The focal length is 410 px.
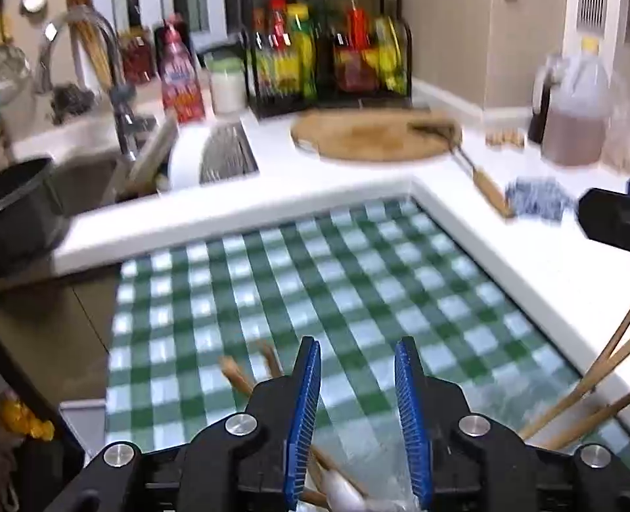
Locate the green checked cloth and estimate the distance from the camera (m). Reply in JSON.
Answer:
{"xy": [332, 280], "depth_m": 0.525}

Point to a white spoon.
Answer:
(351, 497)

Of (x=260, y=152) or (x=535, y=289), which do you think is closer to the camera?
(x=535, y=289)

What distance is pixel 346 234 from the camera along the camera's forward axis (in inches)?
23.80

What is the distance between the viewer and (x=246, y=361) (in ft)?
1.406

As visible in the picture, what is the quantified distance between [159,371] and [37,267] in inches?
12.13

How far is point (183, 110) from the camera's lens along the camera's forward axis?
948 mm

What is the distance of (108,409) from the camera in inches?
14.97

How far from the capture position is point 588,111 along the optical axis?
1.897 ft

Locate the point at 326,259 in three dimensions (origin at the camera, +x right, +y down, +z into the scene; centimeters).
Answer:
(1.6, 0.4, 56.1)

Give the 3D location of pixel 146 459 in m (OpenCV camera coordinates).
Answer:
(-0.038, 0.044, 0.074)

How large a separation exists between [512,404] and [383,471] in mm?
149

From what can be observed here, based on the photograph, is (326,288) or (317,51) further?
(317,51)

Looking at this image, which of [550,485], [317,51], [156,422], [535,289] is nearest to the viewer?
[550,485]

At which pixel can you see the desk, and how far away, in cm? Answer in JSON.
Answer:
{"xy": [588, 280], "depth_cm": 40.0}

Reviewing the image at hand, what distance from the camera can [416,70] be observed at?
3.089ft

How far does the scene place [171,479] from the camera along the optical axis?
2.78 inches

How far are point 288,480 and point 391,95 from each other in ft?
3.360

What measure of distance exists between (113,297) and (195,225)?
7.81 inches

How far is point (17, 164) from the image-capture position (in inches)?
22.05
